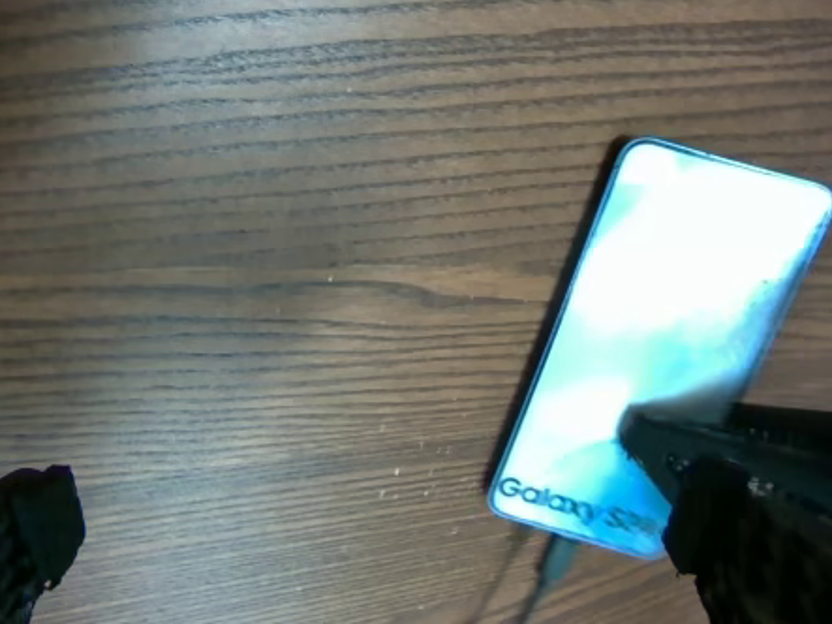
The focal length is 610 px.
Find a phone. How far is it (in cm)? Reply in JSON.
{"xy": [710, 226], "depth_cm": 22.7}
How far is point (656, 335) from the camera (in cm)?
23.6
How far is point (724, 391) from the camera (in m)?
0.244
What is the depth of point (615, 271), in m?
0.227
